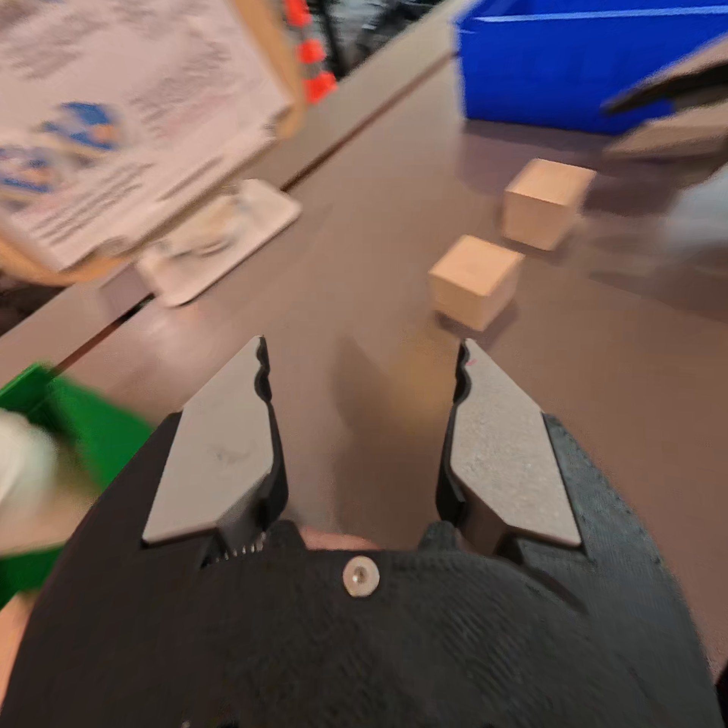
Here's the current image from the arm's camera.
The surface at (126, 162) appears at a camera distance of 274 millimetres.
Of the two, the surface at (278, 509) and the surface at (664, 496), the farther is the surface at (664, 496).
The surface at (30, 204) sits 252 millimetres from the camera.
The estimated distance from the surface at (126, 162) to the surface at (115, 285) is 253 millimetres.
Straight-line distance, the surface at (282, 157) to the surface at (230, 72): 232 millimetres.
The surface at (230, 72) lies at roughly 293 millimetres from the camera.
